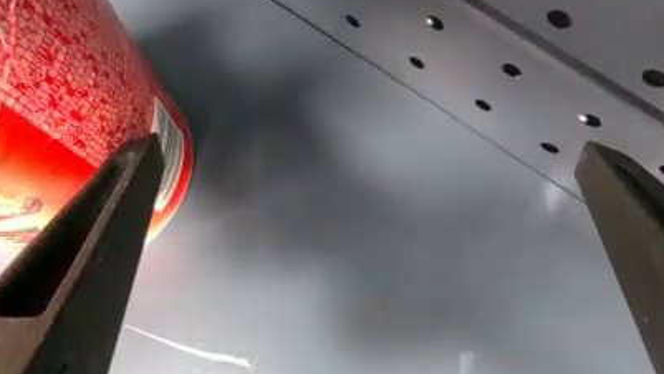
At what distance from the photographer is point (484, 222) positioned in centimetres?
19.5

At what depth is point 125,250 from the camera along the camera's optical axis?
9.8 cm

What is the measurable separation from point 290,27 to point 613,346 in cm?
16.4

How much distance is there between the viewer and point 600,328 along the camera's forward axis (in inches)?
7.55

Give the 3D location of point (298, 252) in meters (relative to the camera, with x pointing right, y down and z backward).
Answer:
(-0.011, 0.022, -0.184)

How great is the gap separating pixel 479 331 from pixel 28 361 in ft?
0.501

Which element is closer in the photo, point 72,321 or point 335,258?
point 72,321

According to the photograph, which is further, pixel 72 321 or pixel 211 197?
pixel 211 197

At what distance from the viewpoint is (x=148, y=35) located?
0.211m

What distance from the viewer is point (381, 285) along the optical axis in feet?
0.609

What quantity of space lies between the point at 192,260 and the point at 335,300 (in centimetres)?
5.1

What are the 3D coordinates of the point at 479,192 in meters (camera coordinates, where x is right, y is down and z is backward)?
(0.053, 0.002, -0.196)

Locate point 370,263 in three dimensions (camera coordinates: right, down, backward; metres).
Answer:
(0.013, 0.026, -0.186)

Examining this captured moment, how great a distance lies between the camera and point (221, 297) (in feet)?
0.605

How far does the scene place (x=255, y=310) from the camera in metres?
0.182

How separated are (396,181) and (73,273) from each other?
12.9 centimetres

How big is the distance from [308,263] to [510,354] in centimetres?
7.7

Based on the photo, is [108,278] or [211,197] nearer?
[108,278]

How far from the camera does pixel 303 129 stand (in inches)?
7.57

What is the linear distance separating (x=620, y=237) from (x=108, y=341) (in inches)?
3.73

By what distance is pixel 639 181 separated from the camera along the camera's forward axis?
0.101m
